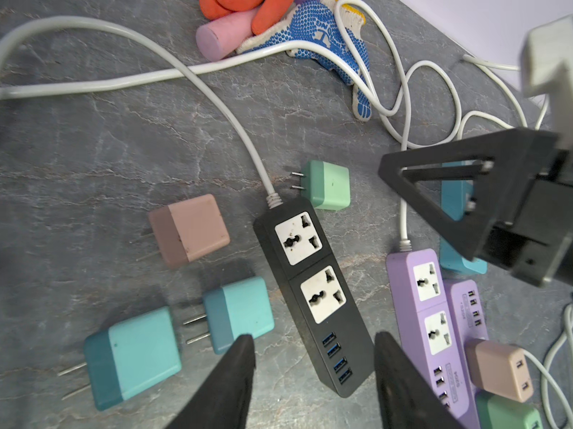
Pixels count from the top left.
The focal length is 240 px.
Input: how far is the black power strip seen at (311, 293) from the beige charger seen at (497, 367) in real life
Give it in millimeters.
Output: approximately 201 mm
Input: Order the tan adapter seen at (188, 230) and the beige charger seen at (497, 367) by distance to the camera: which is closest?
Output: the tan adapter
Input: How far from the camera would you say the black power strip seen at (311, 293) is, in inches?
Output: approximately 7.9 in
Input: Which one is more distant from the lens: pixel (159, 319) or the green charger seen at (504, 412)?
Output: the green charger seen at (504, 412)
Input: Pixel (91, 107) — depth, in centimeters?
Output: approximately 20.4 cm
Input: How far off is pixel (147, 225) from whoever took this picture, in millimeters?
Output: approximately 201 mm
